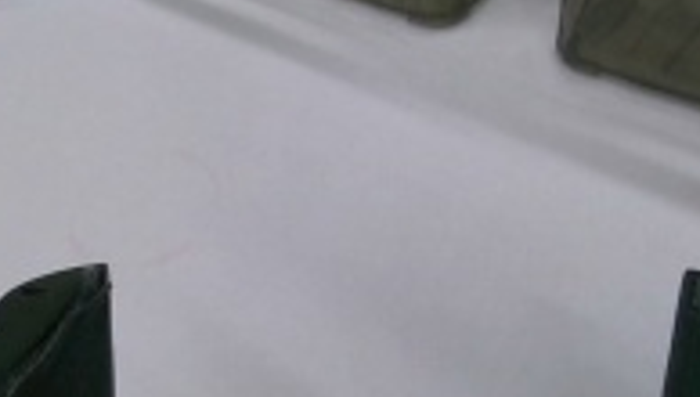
how far away is the spot at (88, 214) from the camera in this shot
1: 16.1 in
2: 7.7 in
3: 23.1 in
4: 11.2 in
Answer: 2: 7.7 in
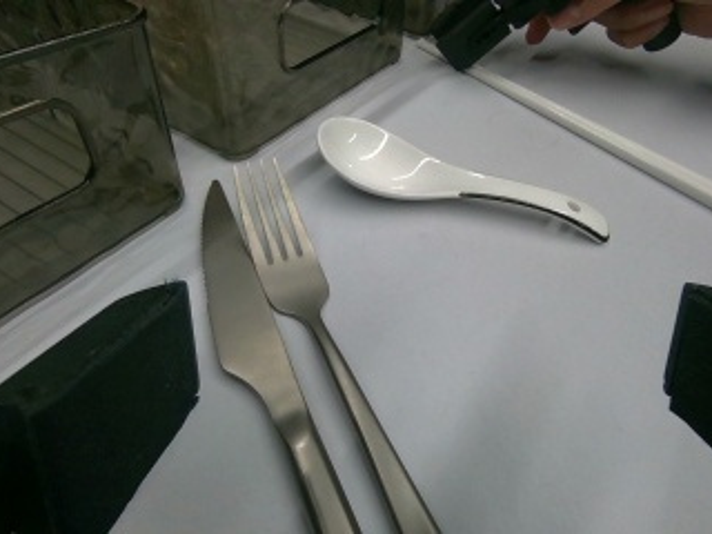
how far away is the spot at (653, 475) from the camera in this shot
1: 8.3 in
2: 5.6 in
3: 3.8 in
Answer: 2: 5.6 in
